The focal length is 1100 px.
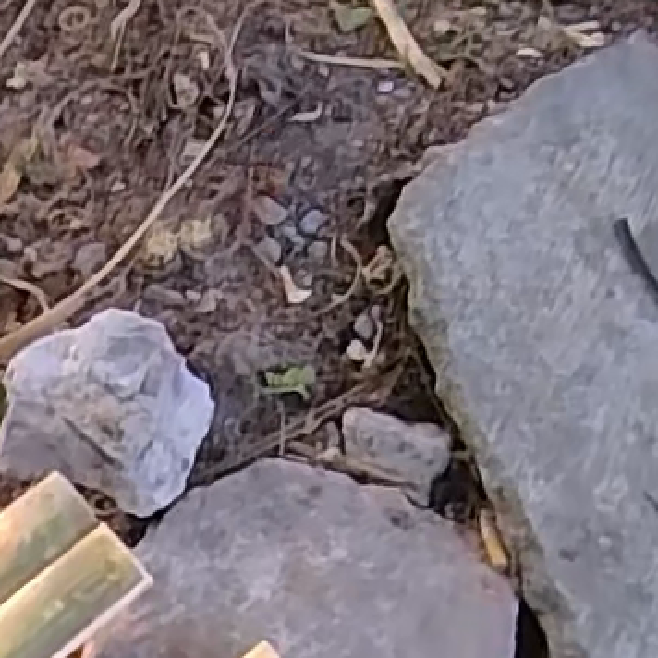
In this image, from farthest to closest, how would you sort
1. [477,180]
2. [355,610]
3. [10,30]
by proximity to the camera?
[10,30] → [477,180] → [355,610]

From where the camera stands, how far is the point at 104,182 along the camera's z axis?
643mm

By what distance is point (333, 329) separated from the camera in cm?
58.9

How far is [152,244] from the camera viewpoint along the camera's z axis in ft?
1.935

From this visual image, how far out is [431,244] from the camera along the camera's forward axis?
22.33 inches

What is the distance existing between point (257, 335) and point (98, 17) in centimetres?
27.0

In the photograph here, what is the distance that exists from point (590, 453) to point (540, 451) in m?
0.025

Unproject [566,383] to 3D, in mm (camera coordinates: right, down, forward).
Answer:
(118, 27, 564)

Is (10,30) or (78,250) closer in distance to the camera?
(78,250)

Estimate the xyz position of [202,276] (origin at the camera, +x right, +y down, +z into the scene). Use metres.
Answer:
(-0.068, -0.028, 0.589)

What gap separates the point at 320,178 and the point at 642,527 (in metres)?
0.242

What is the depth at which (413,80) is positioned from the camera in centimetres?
62.1

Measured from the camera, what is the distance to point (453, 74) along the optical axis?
62.2 centimetres

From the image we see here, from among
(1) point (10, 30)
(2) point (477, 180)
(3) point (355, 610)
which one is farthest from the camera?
(1) point (10, 30)

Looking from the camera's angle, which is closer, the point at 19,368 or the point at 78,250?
the point at 19,368

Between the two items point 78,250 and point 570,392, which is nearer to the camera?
point 570,392

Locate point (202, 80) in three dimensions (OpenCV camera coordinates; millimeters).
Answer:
(-73, -143, 623)

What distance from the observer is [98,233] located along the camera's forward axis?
2.061 feet

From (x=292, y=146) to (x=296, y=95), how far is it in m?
0.029

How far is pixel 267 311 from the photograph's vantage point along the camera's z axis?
586mm

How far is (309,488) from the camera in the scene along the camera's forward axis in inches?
21.86

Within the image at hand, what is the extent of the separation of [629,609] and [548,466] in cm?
7.4

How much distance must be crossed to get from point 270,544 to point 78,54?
347 millimetres
